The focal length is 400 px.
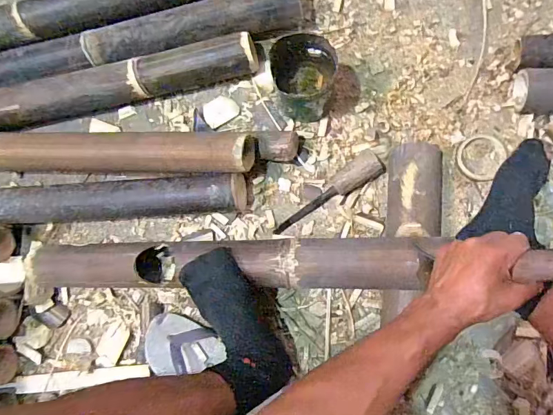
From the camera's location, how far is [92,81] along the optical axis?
2.310ft

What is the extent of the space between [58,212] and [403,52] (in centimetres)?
65.6

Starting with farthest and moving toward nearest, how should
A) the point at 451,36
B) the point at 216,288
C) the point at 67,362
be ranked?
the point at 67,362, the point at 451,36, the point at 216,288

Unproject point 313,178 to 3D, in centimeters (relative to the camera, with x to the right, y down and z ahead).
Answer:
(6.5, -4.9, 66.3)

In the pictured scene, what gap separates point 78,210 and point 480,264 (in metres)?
0.646

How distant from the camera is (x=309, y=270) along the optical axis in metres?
0.554

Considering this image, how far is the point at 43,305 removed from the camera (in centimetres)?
72.1

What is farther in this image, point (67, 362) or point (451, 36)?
point (67, 362)

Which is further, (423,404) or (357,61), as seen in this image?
(357,61)

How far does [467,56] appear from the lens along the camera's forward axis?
63.2 cm

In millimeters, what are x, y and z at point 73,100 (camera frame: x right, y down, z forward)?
(-350, -187, 722)

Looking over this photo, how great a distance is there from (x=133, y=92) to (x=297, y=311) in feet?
1.515

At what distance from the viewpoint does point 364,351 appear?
0.379m

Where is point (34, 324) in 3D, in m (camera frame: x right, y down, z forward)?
(-0.417, 0.202, 0.722)

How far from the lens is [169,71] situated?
68.0 centimetres

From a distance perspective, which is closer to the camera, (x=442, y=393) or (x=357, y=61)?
(x=442, y=393)

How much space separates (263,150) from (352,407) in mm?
420

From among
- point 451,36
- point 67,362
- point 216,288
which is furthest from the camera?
point 67,362

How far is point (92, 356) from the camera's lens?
0.698 m

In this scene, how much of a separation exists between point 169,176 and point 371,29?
0.419 m

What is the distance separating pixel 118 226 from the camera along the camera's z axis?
0.722m

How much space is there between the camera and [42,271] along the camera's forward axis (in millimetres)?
703

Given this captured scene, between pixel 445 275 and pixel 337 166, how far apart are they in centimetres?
28.7
